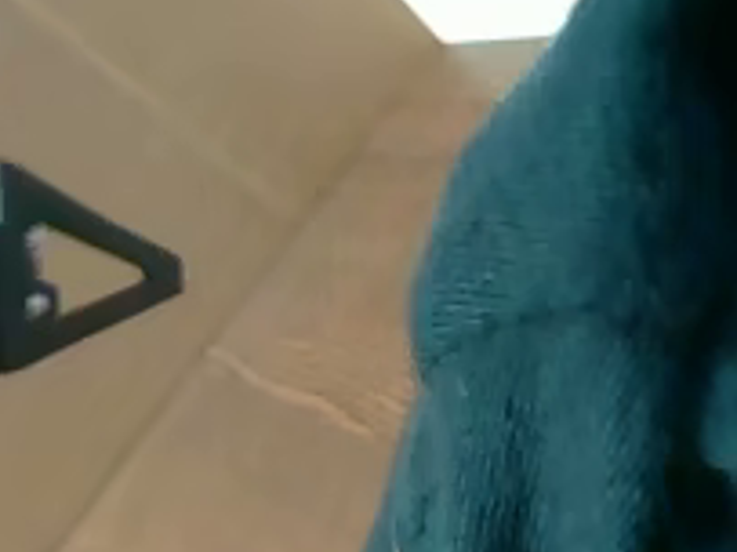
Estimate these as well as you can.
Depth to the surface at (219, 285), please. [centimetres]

103 cm

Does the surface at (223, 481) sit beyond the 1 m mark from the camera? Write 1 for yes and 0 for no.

0

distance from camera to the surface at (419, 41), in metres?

1.08 m

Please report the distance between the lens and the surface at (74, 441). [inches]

39 in

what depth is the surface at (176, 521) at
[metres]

0.88 m

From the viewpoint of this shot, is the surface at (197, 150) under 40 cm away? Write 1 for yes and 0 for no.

0

